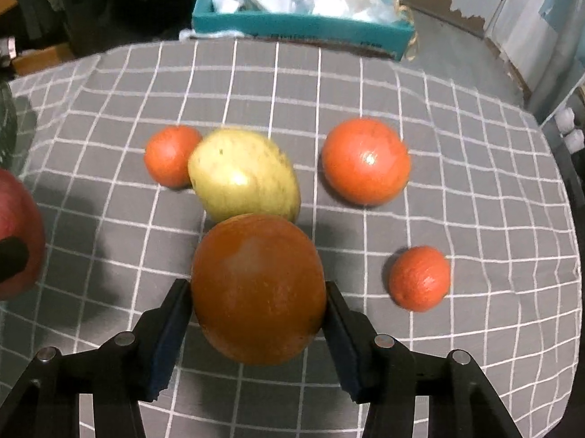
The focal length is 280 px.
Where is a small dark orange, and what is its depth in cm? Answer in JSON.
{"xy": [167, 154], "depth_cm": 17.7}
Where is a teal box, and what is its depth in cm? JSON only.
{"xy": [391, 39], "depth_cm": 33.2}
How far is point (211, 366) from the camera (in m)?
0.16
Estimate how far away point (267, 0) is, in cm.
35.1
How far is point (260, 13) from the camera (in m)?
0.32
